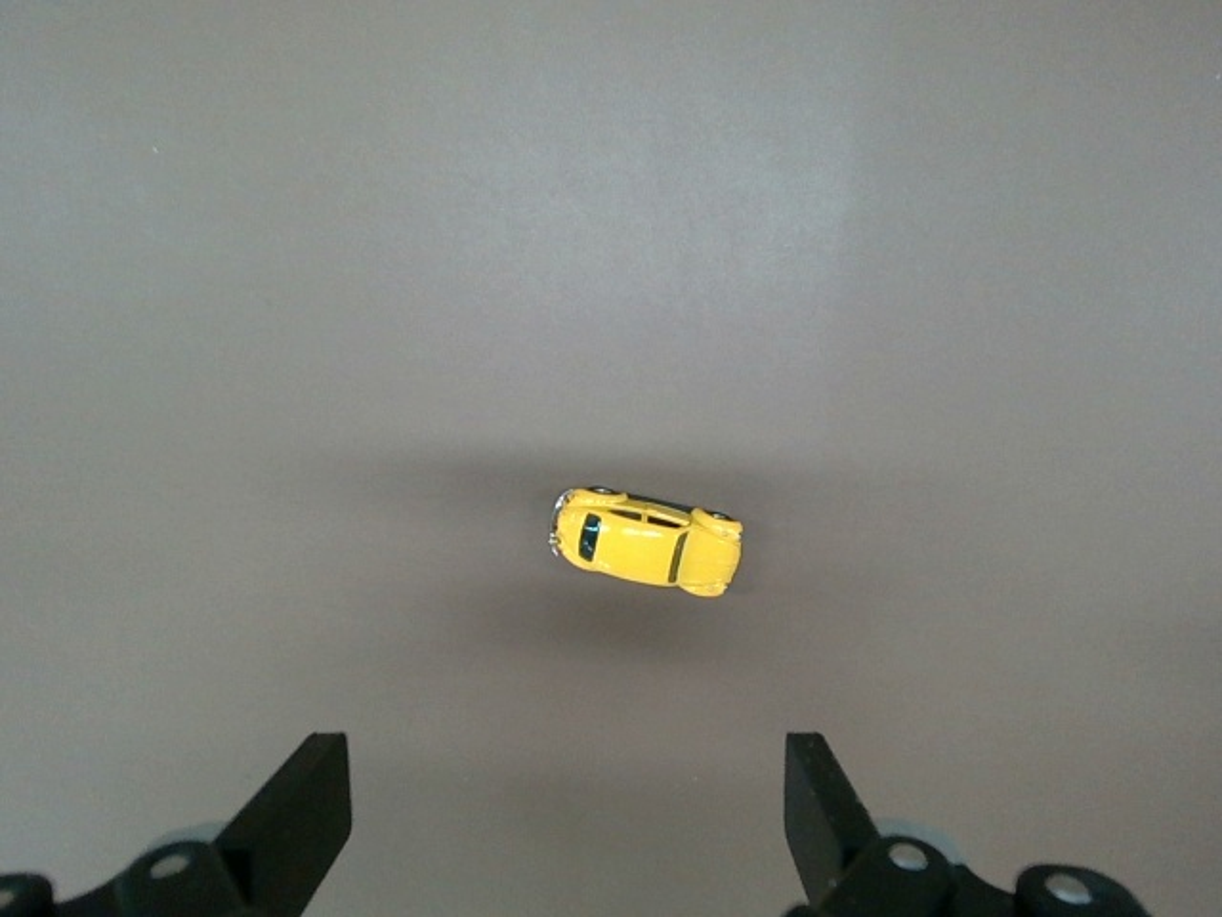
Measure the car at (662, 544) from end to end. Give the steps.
True span ≈ 10.8 cm
Opposite edges: (553, 520), (739, 561)
Apparent span = √((739 − 553)² + (561 − 520)²) = 190 px
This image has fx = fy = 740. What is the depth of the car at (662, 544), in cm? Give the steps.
Distance from the camera = focal length × true span / apparent span = 740 × 10.8 / 190 = 42.1 cm
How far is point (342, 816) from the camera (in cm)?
14.9
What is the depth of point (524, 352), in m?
0.42
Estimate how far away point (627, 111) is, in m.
0.40
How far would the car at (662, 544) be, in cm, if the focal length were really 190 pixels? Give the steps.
Distance from the camera = focal length × true span / apparent span = 190 × 10.8 / 190 = 10.8 cm
